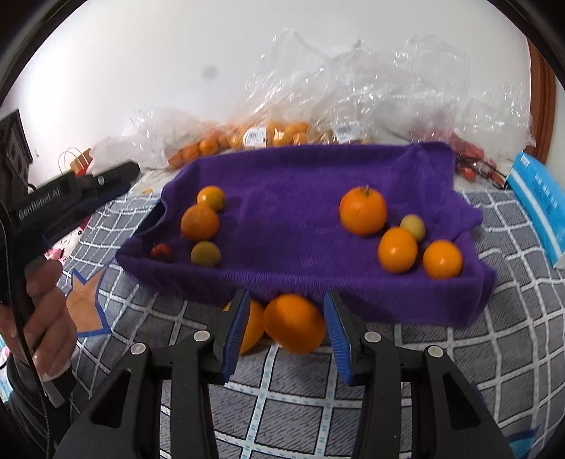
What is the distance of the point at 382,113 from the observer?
0.817 feet

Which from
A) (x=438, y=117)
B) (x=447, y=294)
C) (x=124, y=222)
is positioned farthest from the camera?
(x=124, y=222)

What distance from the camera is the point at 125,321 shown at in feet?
0.533

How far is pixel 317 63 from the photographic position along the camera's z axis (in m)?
0.279

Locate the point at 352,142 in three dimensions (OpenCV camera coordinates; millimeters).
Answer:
(98, -148, 291)

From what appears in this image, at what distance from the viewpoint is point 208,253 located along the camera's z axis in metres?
0.180

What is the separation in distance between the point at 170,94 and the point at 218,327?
0.580 m

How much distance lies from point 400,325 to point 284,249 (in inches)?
4.57

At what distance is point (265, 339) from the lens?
143 mm

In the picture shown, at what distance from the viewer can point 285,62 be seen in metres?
0.275

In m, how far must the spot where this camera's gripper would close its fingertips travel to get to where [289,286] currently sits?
0.009

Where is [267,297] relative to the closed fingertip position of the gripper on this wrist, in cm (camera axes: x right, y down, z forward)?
(-1.4, 0.0, 0.9)

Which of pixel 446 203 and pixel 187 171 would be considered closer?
pixel 446 203

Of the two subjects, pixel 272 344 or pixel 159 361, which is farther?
pixel 272 344

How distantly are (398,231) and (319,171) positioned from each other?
15.3cm

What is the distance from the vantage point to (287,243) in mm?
196

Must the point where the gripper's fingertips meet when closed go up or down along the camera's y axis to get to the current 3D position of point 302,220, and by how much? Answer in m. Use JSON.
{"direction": "up", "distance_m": 0.057}

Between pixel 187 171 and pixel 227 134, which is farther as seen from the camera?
pixel 227 134

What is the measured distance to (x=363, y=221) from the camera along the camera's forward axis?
0.170m

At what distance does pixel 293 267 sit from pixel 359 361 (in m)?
0.115

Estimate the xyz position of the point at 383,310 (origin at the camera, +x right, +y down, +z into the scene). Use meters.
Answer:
(0.063, 0.045, 0.127)

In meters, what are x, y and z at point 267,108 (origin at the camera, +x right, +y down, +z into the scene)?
(-0.035, -0.240, 0.341)

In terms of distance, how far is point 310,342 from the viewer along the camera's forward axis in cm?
11.7

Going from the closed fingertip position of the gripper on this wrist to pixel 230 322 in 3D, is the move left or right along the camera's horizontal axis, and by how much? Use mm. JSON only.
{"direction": "left", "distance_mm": 25}

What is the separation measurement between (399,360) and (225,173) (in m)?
0.303

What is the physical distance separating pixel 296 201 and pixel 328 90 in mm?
224

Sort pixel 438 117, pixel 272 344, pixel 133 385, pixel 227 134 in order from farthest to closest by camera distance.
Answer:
pixel 227 134 > pixel 438 117 > pixel 272 344 > pixel 133 385
